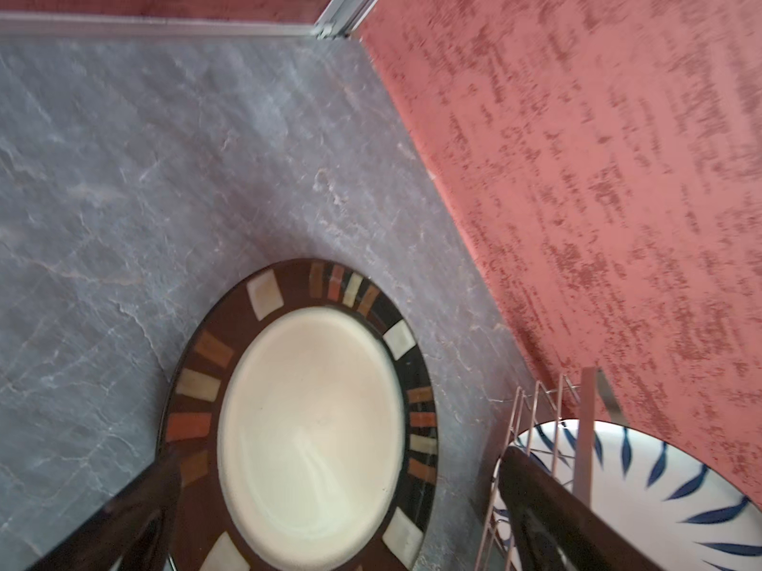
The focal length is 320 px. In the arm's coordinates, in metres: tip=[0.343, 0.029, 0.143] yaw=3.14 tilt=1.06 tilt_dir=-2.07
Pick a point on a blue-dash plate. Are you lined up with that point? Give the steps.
Blue-dash plate: pixel (666, 502)
Going straight down, the gripper lands at: (204, 453)
Offset right in the picture ≈ 0.373 m
Offset up in the picture ≈ -0.047 m
Picture right, in the arm's axes = (cos(yaw), sin(yaw)) = (cos(3.14), sin(3.14)) = (-1.000, 0.002)
Picture up, in the arm's axes = (-sin(yaw), cos(yaw)) = (-0.002, -1.000)
Move = offset right × picture right + offset up × picture up = 0.373 × (-1.000, 0.002) + (-0.047) × (-0.002, -1.000) = (-0.373, 0.048) m
Goal = tip + move = (0.343, 0.029) + (-0.373, 0.048) = (-0.030, 0.077) m
Length of the move = √((-0.373)² + 0.048²) = 0.376 m
Lined up (within 0.02 m)? 0.376 ≥ 0.02, so no
